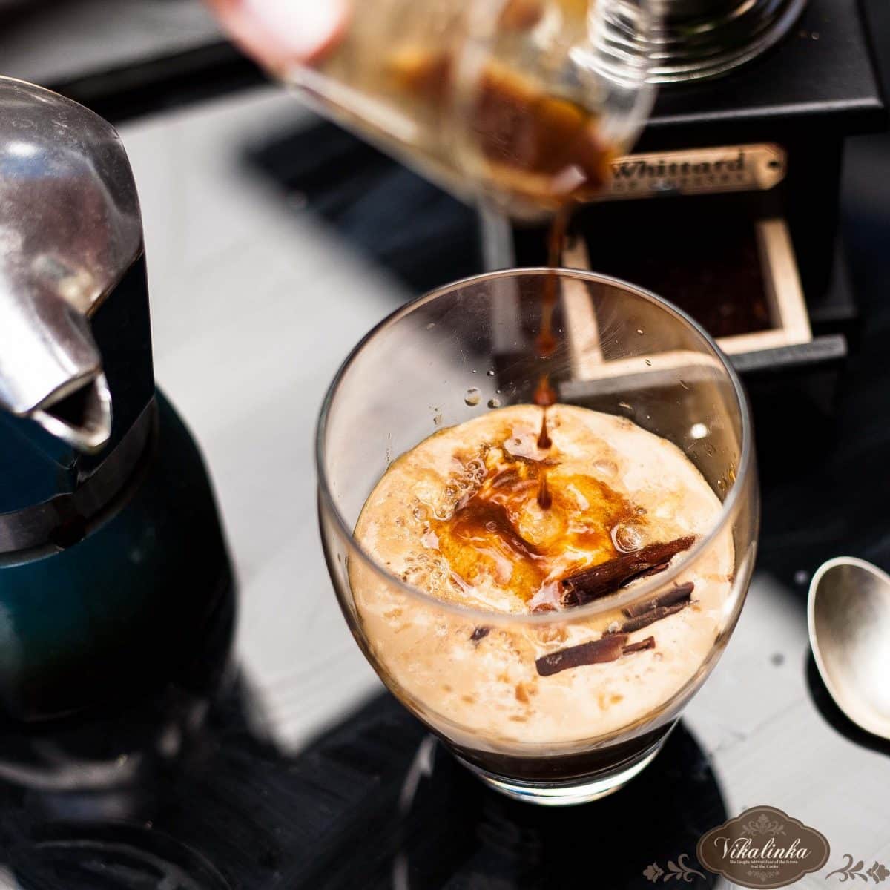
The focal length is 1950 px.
For the log: distance between pixel (x=303, y=284) and the clear glass tumbler seen at (x=468, y=642)? Use cm. No need to be exact. The clear glass tumbler seen at (x=468, y=642) lies at a distance from pixel (x=303, y=284) of about 17 cm.
I'd like to know how much farther pixel (x=416, y=459) is than pixel (x=50, y=273) from where the camera is. Use cm. No need to be exact. Pixel (x=416, y=459) is more remote from the camera than pixel (x=50, y=273) by 7 cm.
What's the distance to the clear glass tumbler seen at (x=468, y=642) from the camera position? Use cm. No need to be exact. The distance between the camera and the clear glass tumbler seen at (x=468, y=642) comes out to 34 cm.
